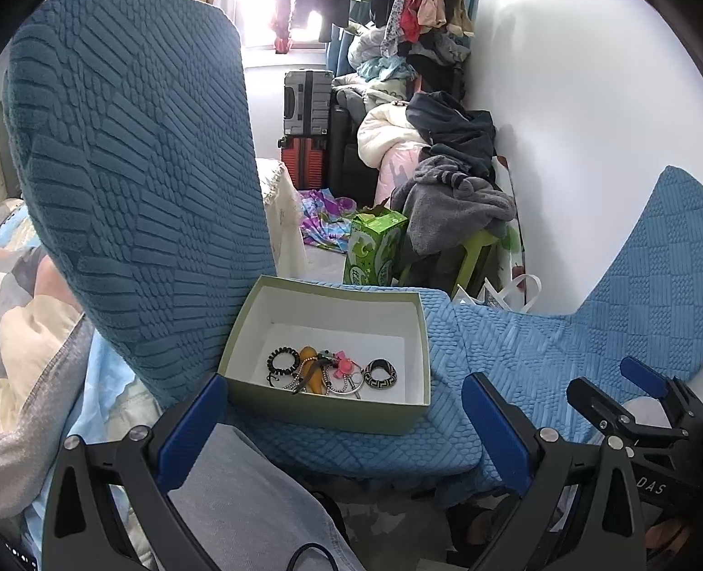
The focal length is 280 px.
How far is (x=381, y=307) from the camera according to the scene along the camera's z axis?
1.375 ft

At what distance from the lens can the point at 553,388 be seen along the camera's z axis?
0.414m

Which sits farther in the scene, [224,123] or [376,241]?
[376,241]

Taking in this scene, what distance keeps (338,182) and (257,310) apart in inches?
50.76

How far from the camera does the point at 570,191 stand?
0.634m

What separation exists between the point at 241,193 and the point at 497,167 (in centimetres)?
99.9

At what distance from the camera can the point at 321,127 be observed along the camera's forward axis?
1.389m

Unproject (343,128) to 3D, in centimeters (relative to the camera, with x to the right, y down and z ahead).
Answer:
(-3.7, -84.9, 134.0)

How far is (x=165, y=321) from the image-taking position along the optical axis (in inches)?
8.12

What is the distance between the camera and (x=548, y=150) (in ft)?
2.313

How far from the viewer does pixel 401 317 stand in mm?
437

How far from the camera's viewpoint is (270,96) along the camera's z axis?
1.693 meters

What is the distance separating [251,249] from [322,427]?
11.09 inches

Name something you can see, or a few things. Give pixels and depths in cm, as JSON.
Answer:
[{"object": "green box", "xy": [320, 414], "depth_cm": 30.7}]

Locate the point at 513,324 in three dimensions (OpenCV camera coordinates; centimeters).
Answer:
(34.9, 8.1, 52.9)

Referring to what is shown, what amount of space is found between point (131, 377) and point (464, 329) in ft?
1.726

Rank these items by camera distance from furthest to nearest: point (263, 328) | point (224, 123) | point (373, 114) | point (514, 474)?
1. point (373, 114)
2. point (263, 328)
3. point (224, 123)
4. point (514, 474)

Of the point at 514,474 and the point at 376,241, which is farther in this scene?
the point at 376,241
